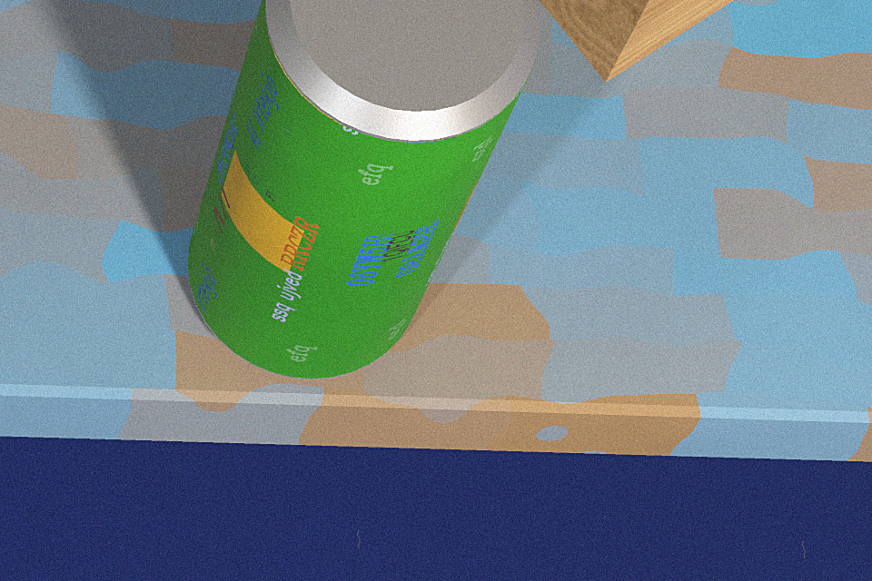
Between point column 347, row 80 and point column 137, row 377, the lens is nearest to point column 347, row 80.
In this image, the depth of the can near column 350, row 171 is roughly 627 mm.
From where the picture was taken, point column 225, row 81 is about 756 mm away.
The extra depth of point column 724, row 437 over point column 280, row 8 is 145 mm.
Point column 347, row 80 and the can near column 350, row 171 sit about 23 mm from each other.
